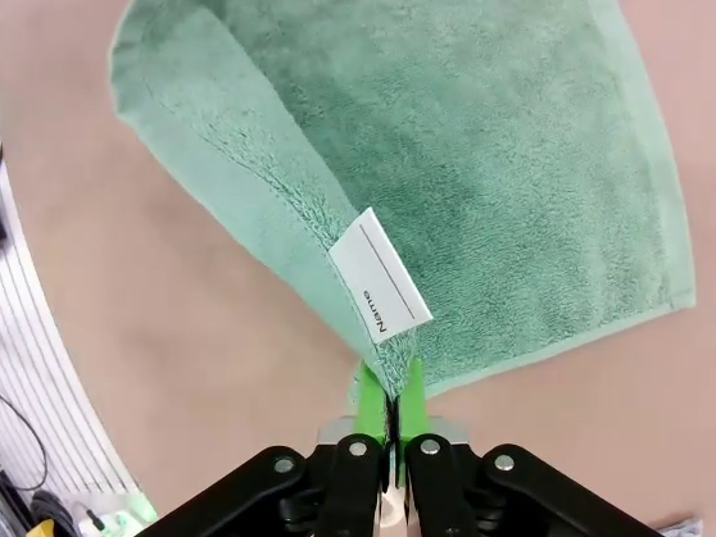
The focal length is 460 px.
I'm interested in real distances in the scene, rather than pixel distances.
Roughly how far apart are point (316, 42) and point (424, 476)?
0.220 meters

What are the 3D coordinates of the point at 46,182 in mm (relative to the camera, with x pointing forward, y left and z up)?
(287, 230, 63)

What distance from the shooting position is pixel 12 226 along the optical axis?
47.2 centimetres

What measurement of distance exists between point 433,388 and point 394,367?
0.461 ft

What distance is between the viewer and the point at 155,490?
33.1cm

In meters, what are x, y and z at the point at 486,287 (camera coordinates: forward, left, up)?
(0.243, -0.069, -0.010)

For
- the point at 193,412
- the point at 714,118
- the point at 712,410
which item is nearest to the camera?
the point at 714,118

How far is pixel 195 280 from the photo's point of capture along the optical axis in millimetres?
277

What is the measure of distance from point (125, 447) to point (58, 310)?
0.121 metres

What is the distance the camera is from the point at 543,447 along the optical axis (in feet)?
0.843

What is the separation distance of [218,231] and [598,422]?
25.6 cm

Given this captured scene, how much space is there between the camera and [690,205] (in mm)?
210

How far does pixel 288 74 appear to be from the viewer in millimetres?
238

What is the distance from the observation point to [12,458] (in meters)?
0.590

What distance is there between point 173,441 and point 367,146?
0.821ft

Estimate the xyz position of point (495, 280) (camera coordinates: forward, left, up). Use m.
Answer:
(0.241, -0.073, -0.006)

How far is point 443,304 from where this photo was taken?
0.813 ft

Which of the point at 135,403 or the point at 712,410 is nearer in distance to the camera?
the point at 712,410

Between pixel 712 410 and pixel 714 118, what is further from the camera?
pixel 712 410

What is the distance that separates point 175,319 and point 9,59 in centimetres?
26.1

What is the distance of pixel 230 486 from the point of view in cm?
8.9

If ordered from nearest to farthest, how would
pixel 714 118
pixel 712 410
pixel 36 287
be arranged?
1. pixel 714 118
2. pixel 712 410
3. pixel 36 287

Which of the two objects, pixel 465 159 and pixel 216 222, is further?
pixel 216 222
